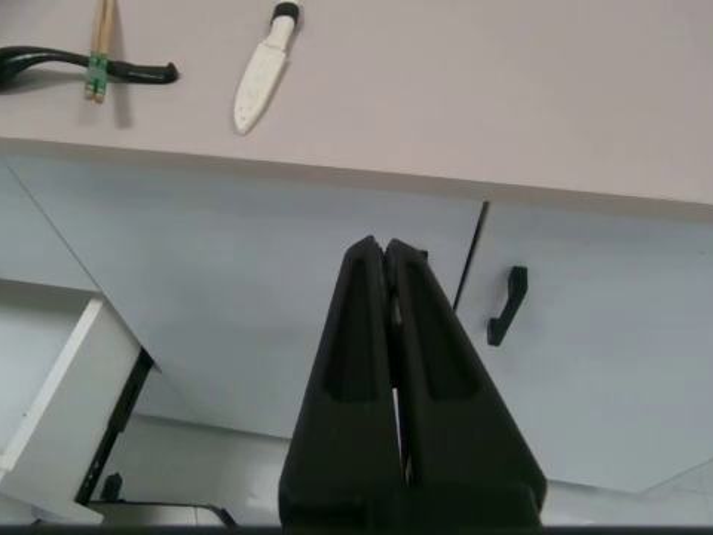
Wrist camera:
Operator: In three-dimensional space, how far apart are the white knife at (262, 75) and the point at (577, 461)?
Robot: Approx. 68.8cm.
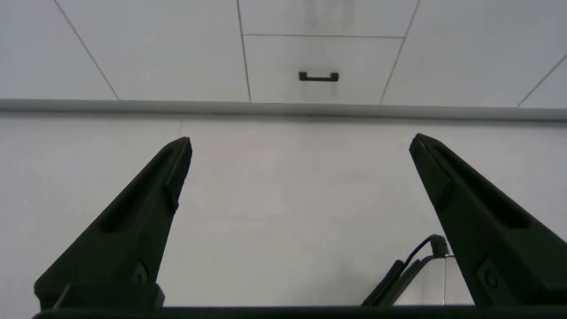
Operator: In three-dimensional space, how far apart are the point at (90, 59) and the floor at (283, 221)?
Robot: Approx. 61.8cm.
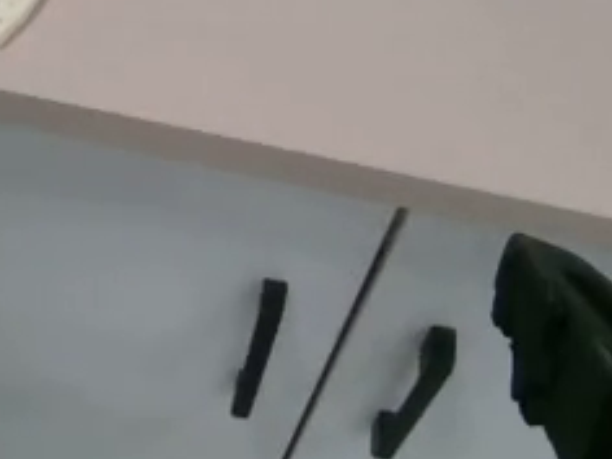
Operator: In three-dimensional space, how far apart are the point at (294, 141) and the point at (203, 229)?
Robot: Approx. 6.8cm.
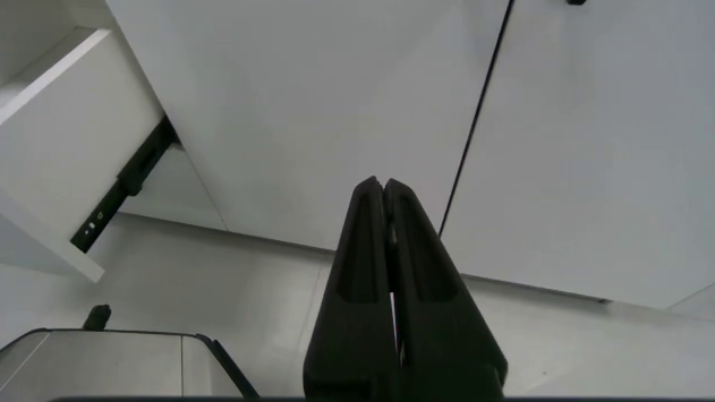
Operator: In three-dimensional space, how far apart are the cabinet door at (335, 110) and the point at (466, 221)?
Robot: Approx. 23.6cm.
